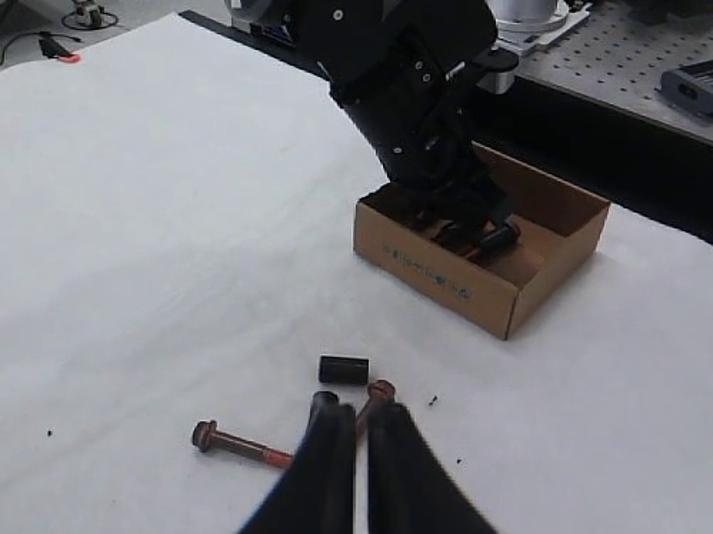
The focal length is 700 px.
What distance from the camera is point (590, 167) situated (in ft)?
2.363

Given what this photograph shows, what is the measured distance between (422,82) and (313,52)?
0.072 meters

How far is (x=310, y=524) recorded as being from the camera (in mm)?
77

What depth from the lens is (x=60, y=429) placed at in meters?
0.443

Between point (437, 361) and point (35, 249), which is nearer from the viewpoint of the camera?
point (437, 361)

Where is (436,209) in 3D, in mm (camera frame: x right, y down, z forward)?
(63, -45, 543)

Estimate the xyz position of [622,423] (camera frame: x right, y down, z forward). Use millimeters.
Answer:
(176, 104, 467)

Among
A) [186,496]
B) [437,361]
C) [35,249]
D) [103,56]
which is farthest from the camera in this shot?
[103,56]

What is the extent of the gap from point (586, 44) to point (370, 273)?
417 mm

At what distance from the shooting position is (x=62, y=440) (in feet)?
1.433

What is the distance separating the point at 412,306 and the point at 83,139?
37.7 centimetres

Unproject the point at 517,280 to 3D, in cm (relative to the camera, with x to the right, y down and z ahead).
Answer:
(13.1, 1.1, 56.2)

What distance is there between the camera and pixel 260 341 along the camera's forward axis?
0.503 metres

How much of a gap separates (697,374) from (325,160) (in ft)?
1.227

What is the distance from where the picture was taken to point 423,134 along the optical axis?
1.536 ft

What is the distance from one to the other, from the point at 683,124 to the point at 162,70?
557 mm

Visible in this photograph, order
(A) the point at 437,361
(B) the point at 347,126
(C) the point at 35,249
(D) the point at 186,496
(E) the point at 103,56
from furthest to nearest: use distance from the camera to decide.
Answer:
(E) the point at 103,56
(B) the point at 347,126
(C) the point at 35,249
(A) the point at 437,361
(D) the point at 186,496

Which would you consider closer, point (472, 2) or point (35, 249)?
point (472, 2)

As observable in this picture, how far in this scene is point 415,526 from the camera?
77 mm

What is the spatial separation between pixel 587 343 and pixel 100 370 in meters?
0.348

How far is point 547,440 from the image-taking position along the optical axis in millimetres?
454

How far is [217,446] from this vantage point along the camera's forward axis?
433 millimetres

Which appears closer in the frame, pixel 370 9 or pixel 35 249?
pixel 370 9
